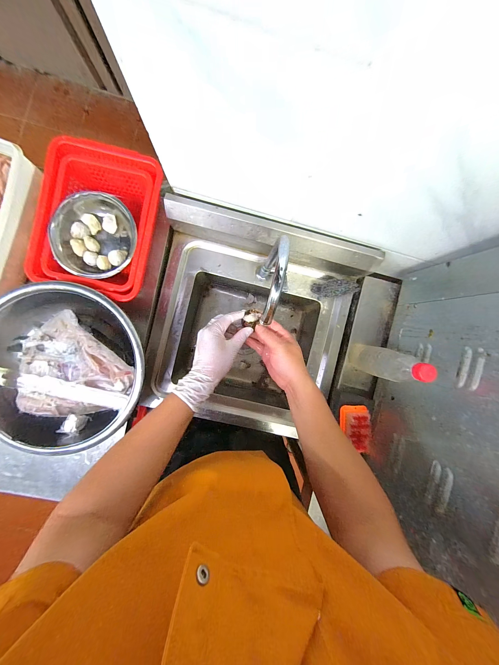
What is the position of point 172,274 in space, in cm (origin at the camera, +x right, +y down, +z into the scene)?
(-20.2, -15.3, 60.5)

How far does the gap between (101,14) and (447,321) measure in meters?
0.641

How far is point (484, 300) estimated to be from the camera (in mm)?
382

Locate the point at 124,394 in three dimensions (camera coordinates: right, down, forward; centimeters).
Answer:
(-27.8, 13.7, 51.4)

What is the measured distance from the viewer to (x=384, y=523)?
1.040 ft

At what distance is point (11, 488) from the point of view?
571 mm

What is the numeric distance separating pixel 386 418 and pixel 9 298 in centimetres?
83.6

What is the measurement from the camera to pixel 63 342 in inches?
20.24

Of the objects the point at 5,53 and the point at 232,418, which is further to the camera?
the point at 5,53

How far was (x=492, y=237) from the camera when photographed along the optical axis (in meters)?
0.392

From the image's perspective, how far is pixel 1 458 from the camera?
1.868 ft

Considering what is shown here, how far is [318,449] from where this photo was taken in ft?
1.258

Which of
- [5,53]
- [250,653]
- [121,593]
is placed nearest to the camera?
[250,653]

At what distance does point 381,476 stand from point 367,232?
522mm

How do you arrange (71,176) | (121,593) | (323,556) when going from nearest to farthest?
(121,593) → (323,556) → (71,176)

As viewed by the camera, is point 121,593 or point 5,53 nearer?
point 121,593

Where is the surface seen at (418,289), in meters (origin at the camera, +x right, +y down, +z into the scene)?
(0.391, -0.098, 0.534)

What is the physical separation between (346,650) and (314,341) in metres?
0.523

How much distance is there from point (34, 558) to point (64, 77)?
2177mm

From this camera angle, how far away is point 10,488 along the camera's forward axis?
1.870 ft

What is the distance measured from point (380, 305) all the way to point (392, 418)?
0.940 ft

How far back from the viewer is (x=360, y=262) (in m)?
0.532

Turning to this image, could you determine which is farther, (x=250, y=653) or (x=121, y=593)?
(x=121, y=593)
